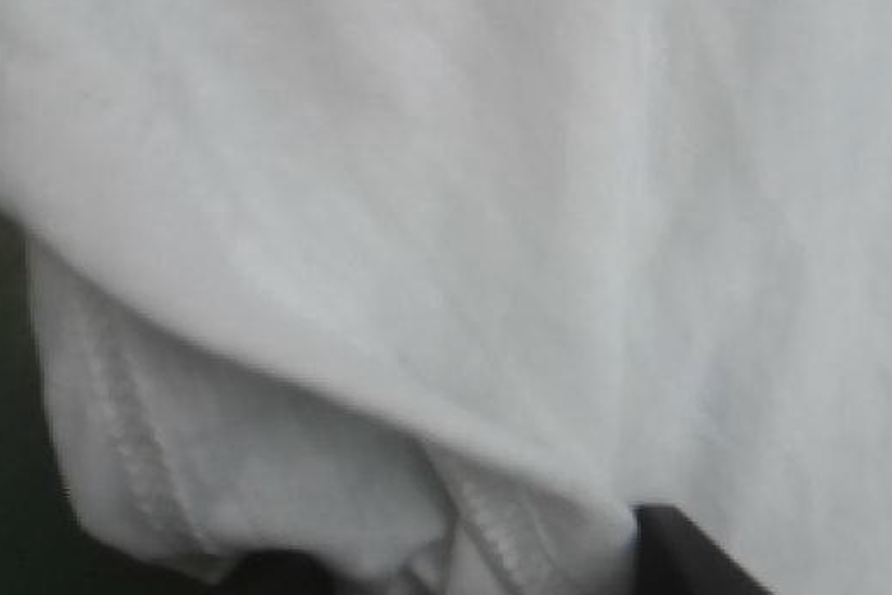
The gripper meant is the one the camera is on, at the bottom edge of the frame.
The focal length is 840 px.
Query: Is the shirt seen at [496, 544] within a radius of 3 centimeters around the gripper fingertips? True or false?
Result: true
